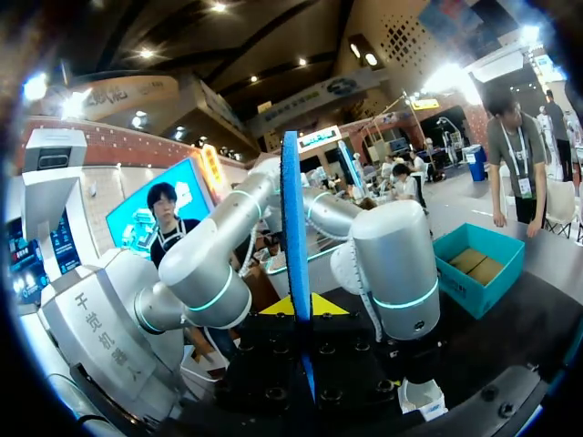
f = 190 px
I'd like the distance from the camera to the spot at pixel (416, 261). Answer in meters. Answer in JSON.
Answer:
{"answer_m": 0.18}
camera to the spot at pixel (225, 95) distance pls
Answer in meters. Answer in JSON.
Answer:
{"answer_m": 4.64}
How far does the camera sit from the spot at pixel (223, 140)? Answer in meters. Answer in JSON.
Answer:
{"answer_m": 5.12}
